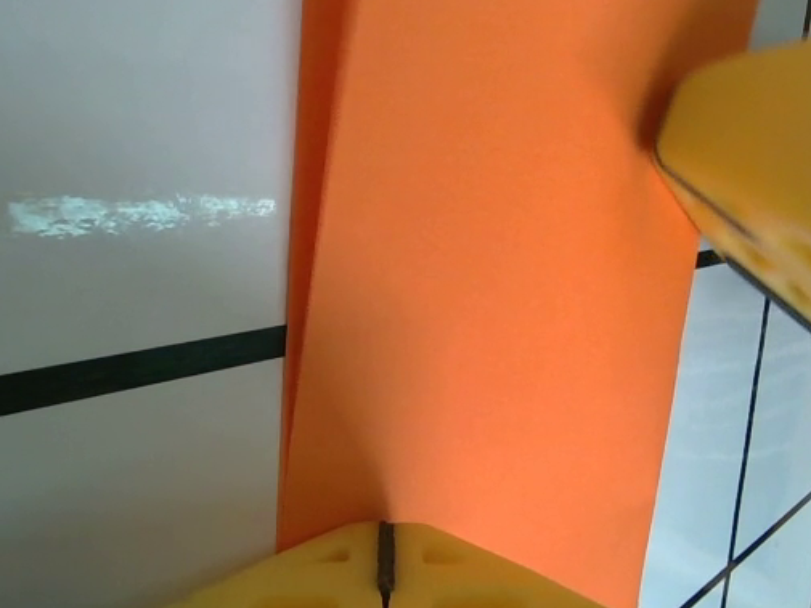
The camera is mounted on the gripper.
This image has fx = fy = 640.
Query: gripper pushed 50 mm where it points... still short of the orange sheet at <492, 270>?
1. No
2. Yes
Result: 1.
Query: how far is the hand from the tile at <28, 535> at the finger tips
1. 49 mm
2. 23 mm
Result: 1.
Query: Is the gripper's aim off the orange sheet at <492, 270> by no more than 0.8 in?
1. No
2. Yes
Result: 1.
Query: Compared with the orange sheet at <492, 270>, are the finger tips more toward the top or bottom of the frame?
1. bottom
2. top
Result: 1.
